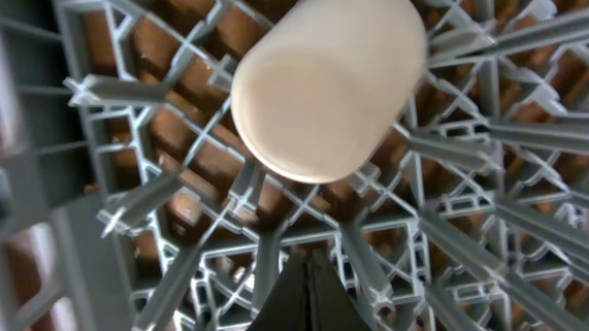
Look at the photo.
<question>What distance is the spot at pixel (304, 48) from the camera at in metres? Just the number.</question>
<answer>0.114</answer>
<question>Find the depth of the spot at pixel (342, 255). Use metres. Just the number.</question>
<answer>0.226</answer>
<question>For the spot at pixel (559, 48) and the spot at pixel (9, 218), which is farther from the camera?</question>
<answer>spot at pixel (559, 48)</answer>
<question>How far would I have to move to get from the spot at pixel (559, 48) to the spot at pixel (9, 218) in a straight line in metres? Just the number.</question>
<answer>0.318</answer>
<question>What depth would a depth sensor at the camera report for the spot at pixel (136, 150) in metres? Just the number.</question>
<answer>0.208</answer>
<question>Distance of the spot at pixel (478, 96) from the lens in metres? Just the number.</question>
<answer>0.217</answer>
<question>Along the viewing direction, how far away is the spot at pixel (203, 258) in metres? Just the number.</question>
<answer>0.223</answer>
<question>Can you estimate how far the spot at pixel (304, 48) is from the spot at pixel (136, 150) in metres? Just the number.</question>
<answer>0.141</answer>
